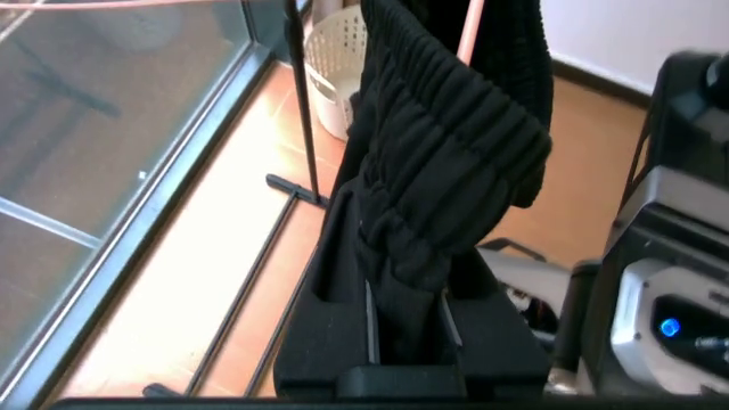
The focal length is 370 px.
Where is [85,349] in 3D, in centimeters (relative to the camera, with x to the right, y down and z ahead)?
(-82.6, 43.0, 110.5)

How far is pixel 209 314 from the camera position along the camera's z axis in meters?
1.170

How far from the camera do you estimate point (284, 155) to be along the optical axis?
1399 millimetres

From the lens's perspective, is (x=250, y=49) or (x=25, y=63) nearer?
(x=25, y=63)

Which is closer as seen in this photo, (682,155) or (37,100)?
(682,155)

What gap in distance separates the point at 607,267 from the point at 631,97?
1.437 metres

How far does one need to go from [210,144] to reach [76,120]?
47.3 cm

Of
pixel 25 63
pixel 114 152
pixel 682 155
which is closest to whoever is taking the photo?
pixel 682 155

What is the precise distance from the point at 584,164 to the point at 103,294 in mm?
1758

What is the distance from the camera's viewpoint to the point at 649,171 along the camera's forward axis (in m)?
0.470

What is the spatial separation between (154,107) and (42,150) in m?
0.359

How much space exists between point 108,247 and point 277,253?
52.8 cm

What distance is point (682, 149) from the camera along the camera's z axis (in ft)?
1.549

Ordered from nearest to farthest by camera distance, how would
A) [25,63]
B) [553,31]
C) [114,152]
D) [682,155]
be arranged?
[682,155], [25,63], [114,152], [553,31]

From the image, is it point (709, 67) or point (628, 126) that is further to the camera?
point (628, 126)

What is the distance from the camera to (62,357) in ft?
3.437

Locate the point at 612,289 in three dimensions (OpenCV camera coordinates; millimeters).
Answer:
(300, 100, 440)

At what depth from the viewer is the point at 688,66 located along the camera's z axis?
512mm

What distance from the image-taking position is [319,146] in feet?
4.672

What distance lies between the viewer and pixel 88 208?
106.1 centimetres

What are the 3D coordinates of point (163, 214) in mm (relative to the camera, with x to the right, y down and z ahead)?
(-667, 29, 1248)

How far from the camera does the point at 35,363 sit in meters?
1.034

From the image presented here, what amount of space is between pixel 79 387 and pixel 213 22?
3.995 ft
